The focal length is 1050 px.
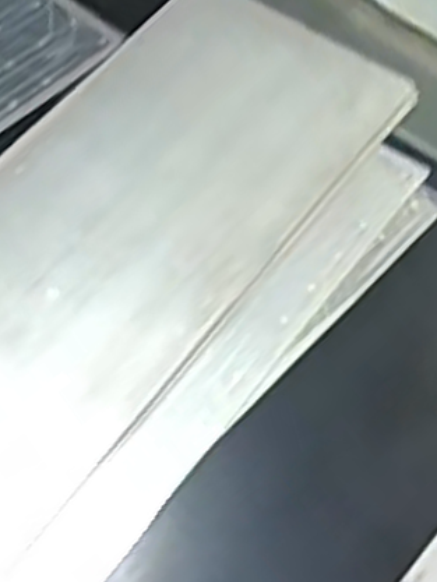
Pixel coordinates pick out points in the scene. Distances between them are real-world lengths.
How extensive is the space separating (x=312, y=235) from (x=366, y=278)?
29 millimetres

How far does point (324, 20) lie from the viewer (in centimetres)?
50.8

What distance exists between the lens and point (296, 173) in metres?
0.424

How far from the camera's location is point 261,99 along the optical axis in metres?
0.448

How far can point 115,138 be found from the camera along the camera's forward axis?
434mm

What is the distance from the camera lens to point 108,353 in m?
0.372

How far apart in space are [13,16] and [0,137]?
0.223ft

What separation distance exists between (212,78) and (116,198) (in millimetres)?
75

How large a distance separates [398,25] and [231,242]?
15.8 centimetres

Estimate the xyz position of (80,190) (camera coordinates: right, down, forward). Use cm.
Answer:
(-5.4, -3.9, 41.8)

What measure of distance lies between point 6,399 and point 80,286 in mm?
52

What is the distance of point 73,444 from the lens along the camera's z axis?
1.159ft

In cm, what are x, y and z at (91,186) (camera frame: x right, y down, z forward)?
(-5.0, -4.1, 42.0)

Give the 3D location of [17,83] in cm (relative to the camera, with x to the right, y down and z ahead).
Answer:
(-8.4, -8.6, 45.1)

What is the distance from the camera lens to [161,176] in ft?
1.394

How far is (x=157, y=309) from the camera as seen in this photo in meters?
0.384

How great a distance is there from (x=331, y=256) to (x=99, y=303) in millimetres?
90

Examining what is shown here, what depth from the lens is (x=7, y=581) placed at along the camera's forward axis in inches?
12.78
